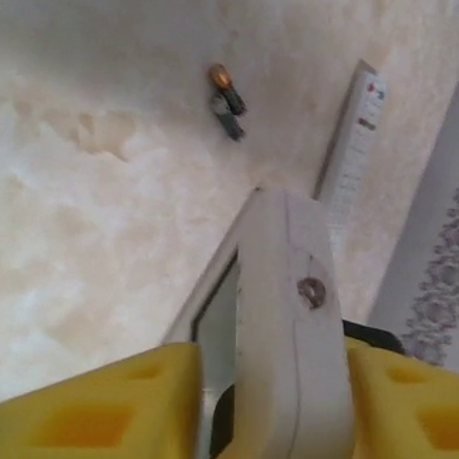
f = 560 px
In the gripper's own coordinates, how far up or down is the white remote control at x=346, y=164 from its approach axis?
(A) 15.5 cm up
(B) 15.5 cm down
(B) 15.5 cm down
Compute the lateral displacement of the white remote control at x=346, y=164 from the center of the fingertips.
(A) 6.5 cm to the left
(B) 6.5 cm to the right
(B) 6.5 cm to the right
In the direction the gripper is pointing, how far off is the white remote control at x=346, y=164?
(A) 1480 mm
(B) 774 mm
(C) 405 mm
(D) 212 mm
(C) 405 mm
